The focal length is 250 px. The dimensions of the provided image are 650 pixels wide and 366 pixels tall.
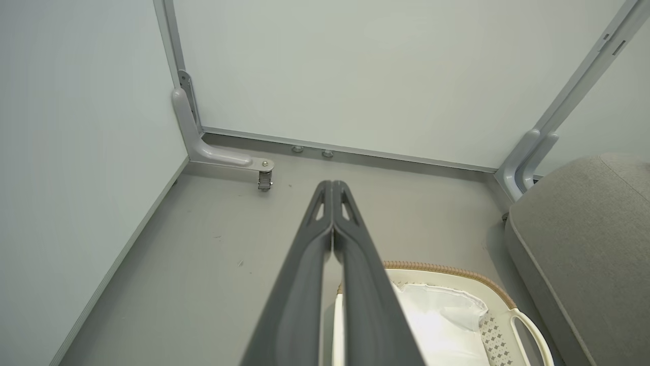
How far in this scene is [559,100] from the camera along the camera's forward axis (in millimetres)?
632

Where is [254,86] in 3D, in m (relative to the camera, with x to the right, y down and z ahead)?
(-0.179, -0.220, 0.622)

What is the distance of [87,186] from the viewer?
1.066 feet

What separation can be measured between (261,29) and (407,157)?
526 mm

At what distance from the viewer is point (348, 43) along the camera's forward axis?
553 millimetres

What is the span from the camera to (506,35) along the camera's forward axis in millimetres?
533

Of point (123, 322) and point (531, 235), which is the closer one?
point (123, 322)

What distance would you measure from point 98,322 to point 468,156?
0.959m

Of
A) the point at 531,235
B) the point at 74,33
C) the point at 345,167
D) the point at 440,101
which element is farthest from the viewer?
the point at 345,167

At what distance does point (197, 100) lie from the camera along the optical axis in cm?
64.9

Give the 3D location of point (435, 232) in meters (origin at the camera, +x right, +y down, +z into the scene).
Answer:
(0.294, 0.156, 0.662)

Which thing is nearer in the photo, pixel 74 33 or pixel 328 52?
pixel 74 33

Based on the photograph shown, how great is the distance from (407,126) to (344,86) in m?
0.211

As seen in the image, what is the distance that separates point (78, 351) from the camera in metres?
0.368

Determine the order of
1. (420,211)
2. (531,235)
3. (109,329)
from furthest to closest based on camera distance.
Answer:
1. (420,211)
2. (531,235)
3. (109,329)

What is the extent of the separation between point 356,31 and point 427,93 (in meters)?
0.237

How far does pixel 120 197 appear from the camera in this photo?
394 millimetres

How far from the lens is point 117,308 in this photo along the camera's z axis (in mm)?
425

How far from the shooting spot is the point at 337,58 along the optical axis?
574 mm

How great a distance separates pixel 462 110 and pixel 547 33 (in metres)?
0.232

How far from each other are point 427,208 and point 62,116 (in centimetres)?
76.9

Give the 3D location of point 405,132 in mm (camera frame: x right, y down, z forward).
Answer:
(225, -117, 707)
